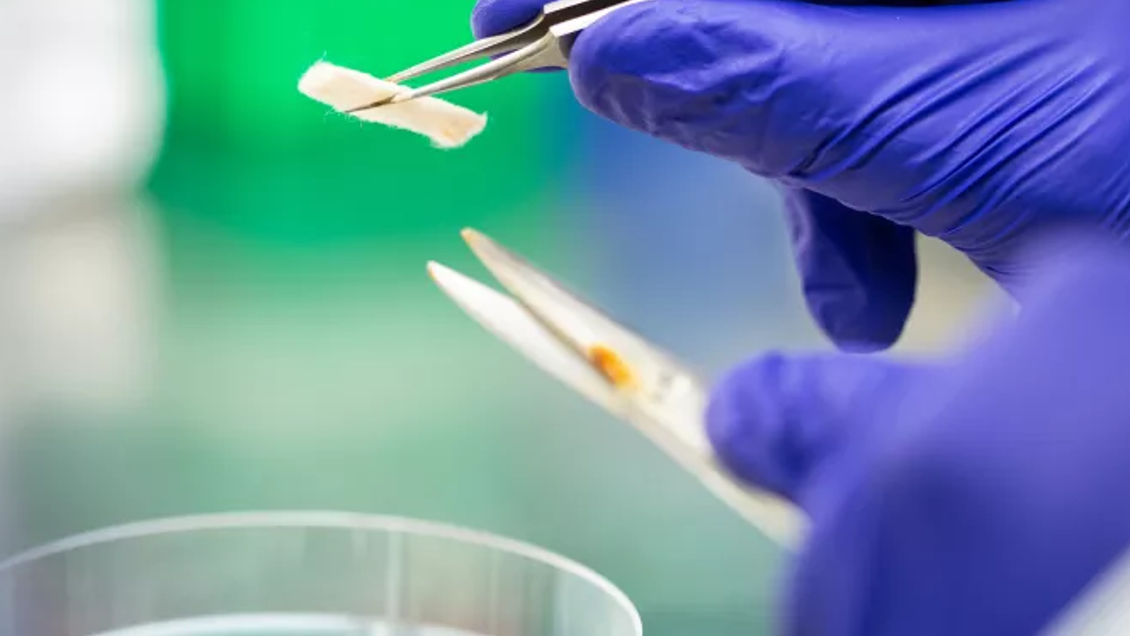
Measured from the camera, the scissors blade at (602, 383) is 0.334 meters away.
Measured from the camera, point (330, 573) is 0.396 meters away.
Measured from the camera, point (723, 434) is 0.313 meters away.
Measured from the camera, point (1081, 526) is 0.264 meters away.
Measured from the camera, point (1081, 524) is 0.264 meters away.
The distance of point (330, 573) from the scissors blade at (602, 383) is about 0.081 meters.
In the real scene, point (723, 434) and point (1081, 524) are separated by 0.060 meters, point to point.
